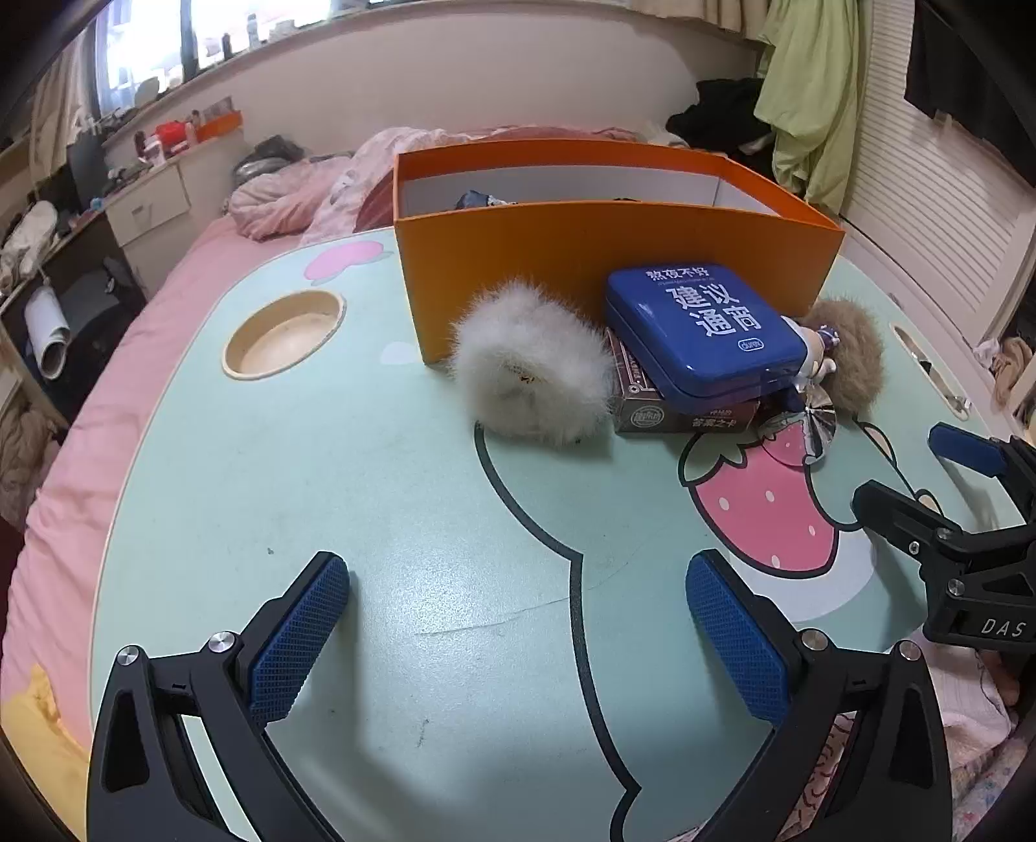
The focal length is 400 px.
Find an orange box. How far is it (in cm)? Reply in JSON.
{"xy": [599, 232], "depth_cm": 13.1}
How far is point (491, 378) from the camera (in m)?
0.120
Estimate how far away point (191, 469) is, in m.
0.134
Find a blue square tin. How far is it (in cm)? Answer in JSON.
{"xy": [710, 343], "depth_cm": 11.5}
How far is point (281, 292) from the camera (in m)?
0.216
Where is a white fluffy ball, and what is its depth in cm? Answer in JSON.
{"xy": [534, 372], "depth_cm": 11.4}
